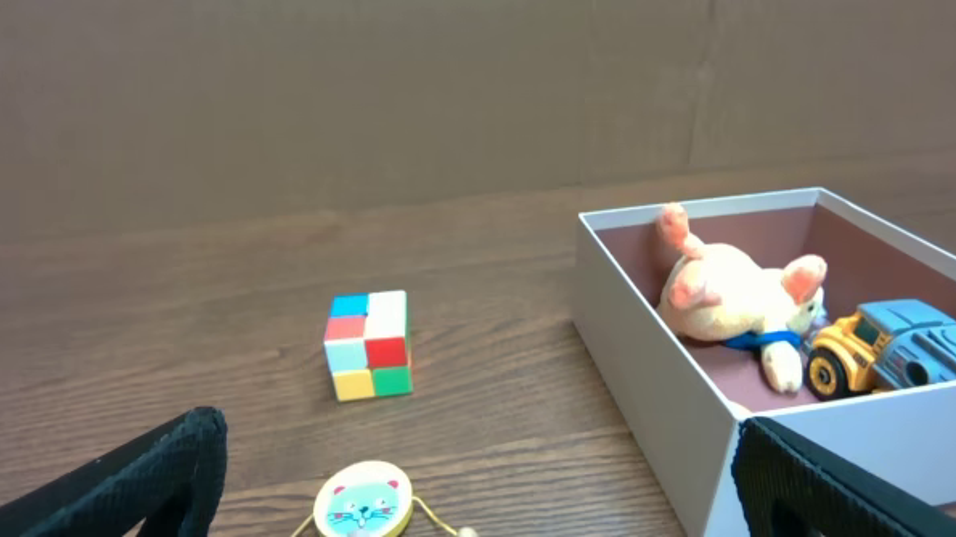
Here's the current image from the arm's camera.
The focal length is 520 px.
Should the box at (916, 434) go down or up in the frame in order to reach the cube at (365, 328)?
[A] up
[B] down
[A]
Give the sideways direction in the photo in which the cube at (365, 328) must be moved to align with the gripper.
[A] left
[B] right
[B]
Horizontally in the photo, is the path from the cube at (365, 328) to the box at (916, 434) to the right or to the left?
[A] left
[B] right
[B]
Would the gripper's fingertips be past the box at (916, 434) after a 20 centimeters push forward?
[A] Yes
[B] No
[A]
